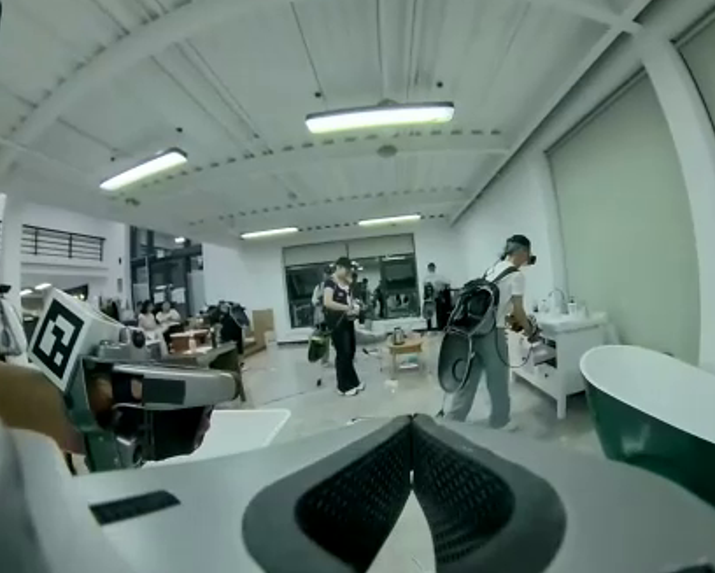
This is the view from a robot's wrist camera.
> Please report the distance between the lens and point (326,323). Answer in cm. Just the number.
293.1
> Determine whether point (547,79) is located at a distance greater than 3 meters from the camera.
no
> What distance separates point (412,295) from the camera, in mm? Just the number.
4811
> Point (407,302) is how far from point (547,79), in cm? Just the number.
394.4
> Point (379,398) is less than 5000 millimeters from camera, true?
yes
